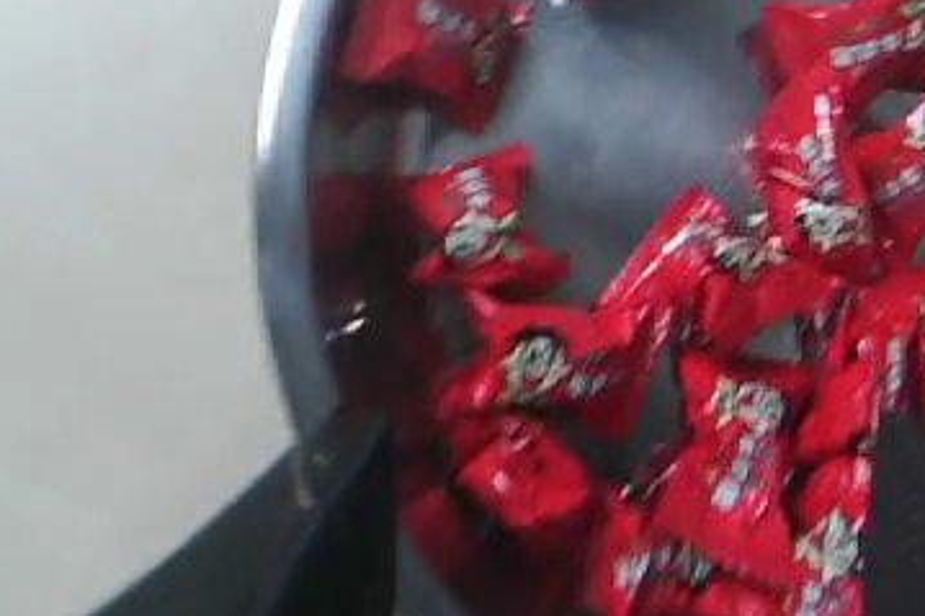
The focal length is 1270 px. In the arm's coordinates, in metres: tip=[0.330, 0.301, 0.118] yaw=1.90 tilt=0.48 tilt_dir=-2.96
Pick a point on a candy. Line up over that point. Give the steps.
Candy: pixel (434, 34)
Going straight down, the gripper lands at: (583, 409)
Gap right in the picture ≈ -0.030 m
Gap up in the picture ≈ 0.068 m
Picture right, in the arm's axes = (cos(yaw), sin(yaw)) = (cos(1.90), sin(1.90)) = (-0.323, 0.946)
Picture up, in the arm's axes = (-sin(yaw), cos(yaw)) = (-0.946, -0.323)
Move = gap right × picture right + gap up × picture up = -0.030 × (-0.323, 0.946) + 0.068 × (-0.946, -0.323) = (-0.055, -0.050) m
Target = tip + move = (0.330, 0.301) + (-0.055, -0.050) = (0.275, 0.251) m
Length of the move = √((-0.055)² + (-0.050)²) = 0.074 m
Lined up to begin with (within 0.02 m)? 0.074 ≥ 0.02, so no
